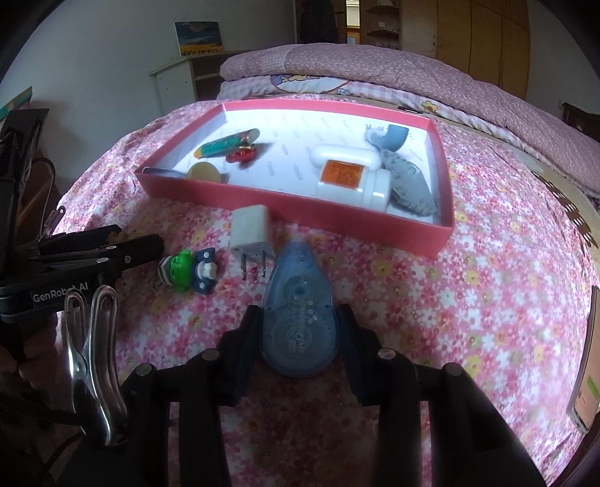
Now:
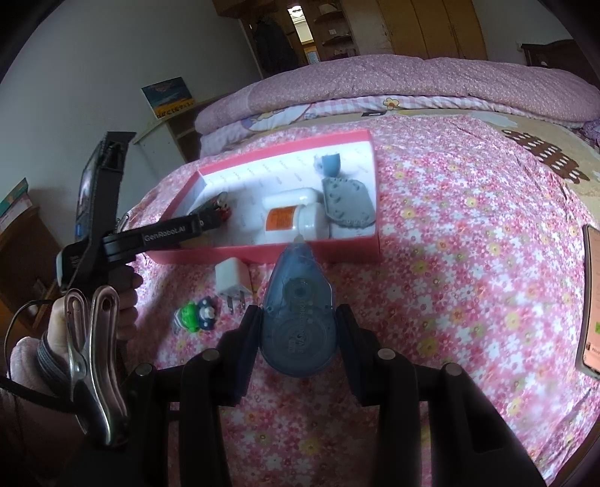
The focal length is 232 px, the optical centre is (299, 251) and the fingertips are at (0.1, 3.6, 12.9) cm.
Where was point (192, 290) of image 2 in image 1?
[188, 236]
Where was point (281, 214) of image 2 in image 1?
[345, 169]
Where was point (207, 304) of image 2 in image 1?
[209, 258]
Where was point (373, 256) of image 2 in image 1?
[433, 250]
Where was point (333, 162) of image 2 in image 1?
[399, 135]
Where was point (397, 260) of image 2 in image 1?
[451, 263]
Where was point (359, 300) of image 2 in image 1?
[411, 298]
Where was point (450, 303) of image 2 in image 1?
[495, 323]
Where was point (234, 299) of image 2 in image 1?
[250, 259]
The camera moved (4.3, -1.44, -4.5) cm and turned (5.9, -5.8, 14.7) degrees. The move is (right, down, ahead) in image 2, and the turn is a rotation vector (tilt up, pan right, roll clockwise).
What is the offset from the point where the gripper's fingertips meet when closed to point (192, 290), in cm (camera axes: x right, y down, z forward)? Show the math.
Match in image 1: (188, 236)
Lens distortion: too large to triangulate
Depth ≈ 22.2 cm
Right of the camera ≈ -11.3 cm
Down from the camera ≈ 4.0 cm
Offset = (right, down, depth) - fingertips = (-11.3, 4.0, 22.2) - (0.1, 3.6, 12.9) = (-11.4, 0.4, 9.3) cm
If I closed now, would that point be between the fingertips? no
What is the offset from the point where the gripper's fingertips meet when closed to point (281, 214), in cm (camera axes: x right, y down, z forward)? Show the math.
Match in image 1: (345, 169)
Lens distortion: small
With the camera's turn undone = (345, 169) rotated by (-5.9, 5.8, -14.7) degrees = (349, 182)
Parallax in x = 349 - 281 = 68 px
Pixels from centre = 349 - 299 = 50 px
Depth = (focal length × move right - pixels from centre × move ahead) / parallax = (232 × 4.3 - 50 × (-4.5)) / 68 = (997.6 - (-225)) / 68 = 1222.6 / 68 = 18.0 cm
Right of the camera = (x - centre x) × depth / focal length = (281 - 299) × 18.0 / 232 = -1.4 cm
Down from the camera = (y - centre y) × depth / focal length = (214 - 251) × 18.0 / 232 = -2.9 cm
Offset = (right, down, depth) - fingertips = (-1.4, -2.9, 18.0) - (0.1, 3.6, 12.9) = (-1.5, -6.5, 5.1) cm
If I closed now, would that point be between the fingertips? no
